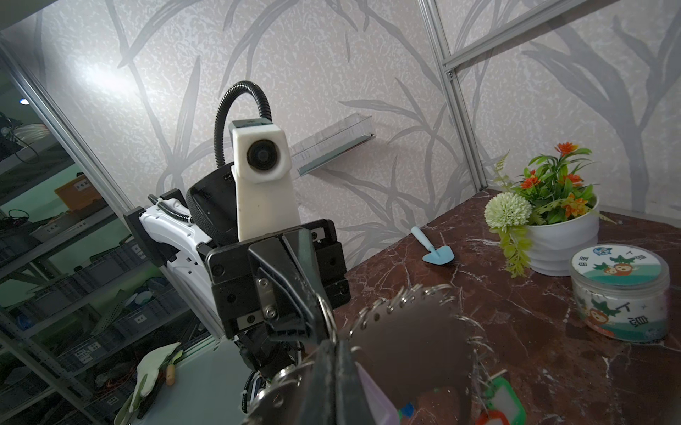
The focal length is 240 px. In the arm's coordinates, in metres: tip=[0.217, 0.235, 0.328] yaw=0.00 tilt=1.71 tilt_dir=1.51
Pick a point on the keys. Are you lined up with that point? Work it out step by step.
Keys: at (377, 403)
Spot straight below the gripper: below the picture
Error right in the picture ≈ 0.015 m
Error up in the picture ≈ -0.022 m, ignoring height (the point only appears above the landing spot because of the viewpoint)
Picture right, in the arm's axes = (cos(yaw), sin(yaw)) = (cos(0.00), sin(0.00)) = (1.000, 0.000)
Picture up, in the arm's axes = (-sin(yaw), cos(yaw)) = (0.000, 1.000)
Move = error right · picture right + error up · picture up = 0.015 · (1.000, 0.000) + (-0.022) · (0.000, 1.000) = (0.015, -0.022) m
Goal = tip + move = (0.217, 0.235) + (0.015, -0.022) = (0.232, 0.213) m
Distance to move = √(0.015² + (-0.022)²) = 0.027 m
Lined up (within 0.02 m)? 0.027 ≥ 0.02, so no
